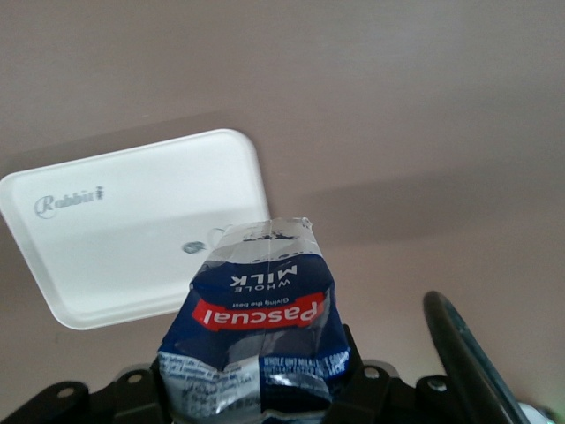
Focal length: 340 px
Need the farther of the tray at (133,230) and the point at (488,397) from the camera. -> the tray at (133,230)
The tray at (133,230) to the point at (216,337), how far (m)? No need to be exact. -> ~0.33 m
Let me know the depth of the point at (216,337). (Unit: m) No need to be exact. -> ~0.13 m
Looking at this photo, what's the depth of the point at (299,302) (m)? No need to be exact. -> ~0.15 m
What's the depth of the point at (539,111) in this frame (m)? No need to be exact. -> ~0.42 m
